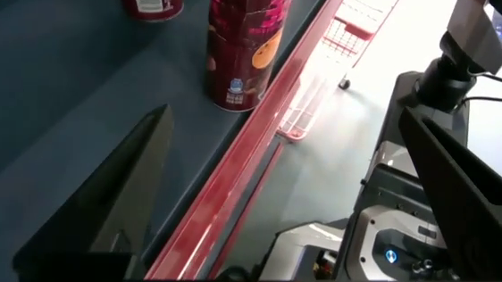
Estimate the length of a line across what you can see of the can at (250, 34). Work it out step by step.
Actual size: about 6.1 cm
Edges: (209, 29), (280, 39)
Apparent size = sqrt((280 - 209)^2 + (39 - 29)^2) = 72 px
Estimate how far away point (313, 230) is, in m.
1.027
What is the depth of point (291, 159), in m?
1.380
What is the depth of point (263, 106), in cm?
32.8
